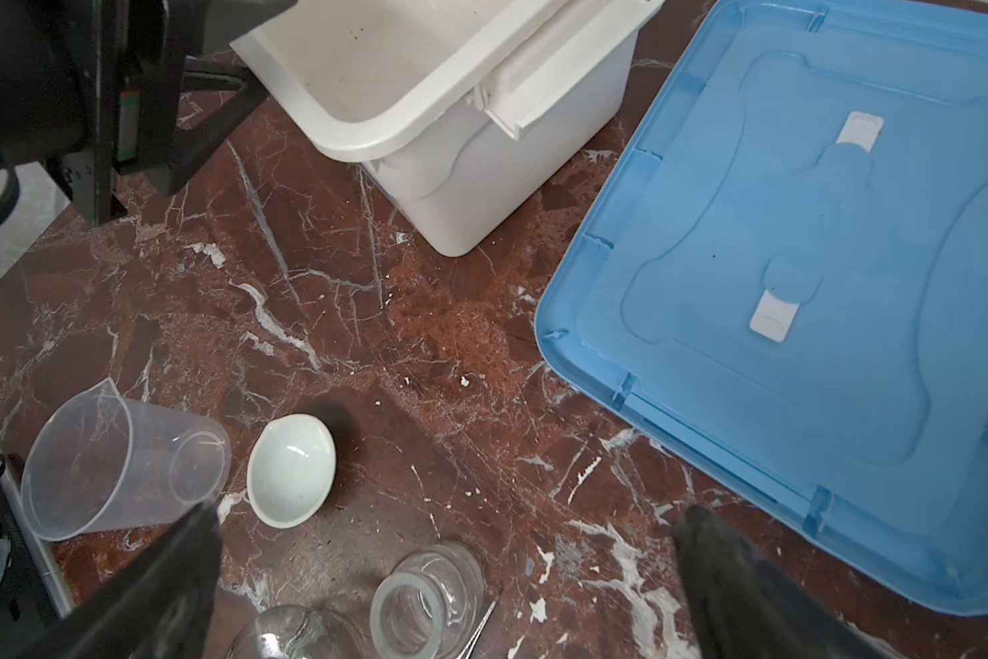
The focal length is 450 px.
find the forward offset of the white tub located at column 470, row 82 from the fingertips along the approach axis
It's 14 cm.
How far should the fingers shift up or down, in the wrist frame, to be in line with the white tub?
About 7 cm up.
How far left/right must the TCP travel to sit in line with the blue lid?
Maybe 23 cm to the right.
What's the depth to the blue lid?
That's 27 cm.
